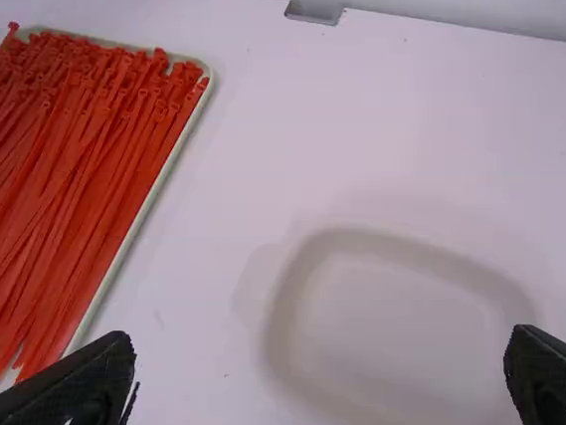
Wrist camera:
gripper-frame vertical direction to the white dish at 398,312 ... down
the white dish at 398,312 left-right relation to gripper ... right
